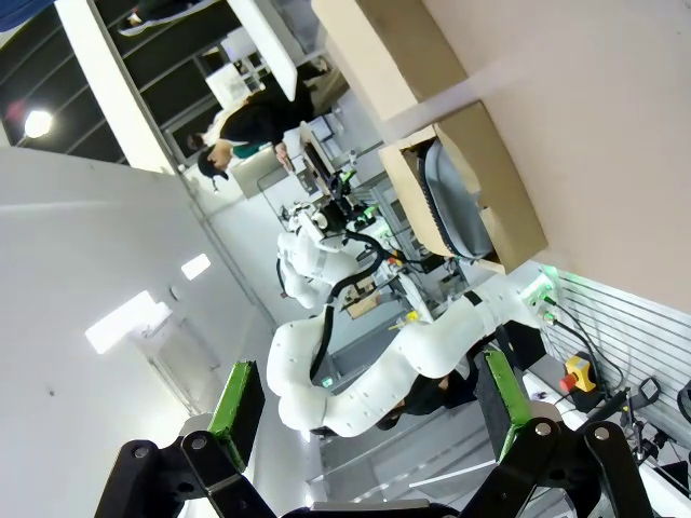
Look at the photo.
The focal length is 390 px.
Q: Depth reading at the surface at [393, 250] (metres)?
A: 2.36 m
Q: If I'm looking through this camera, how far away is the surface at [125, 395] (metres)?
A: 2.11 m
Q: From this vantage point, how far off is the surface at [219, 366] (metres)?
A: 3.58 m
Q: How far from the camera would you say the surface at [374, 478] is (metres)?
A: 3.72 m
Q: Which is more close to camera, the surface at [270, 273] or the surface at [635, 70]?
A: The surface at [635, 70]
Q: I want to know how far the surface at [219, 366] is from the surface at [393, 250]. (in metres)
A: 2.20 m
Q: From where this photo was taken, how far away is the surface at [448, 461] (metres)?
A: 3.49 m
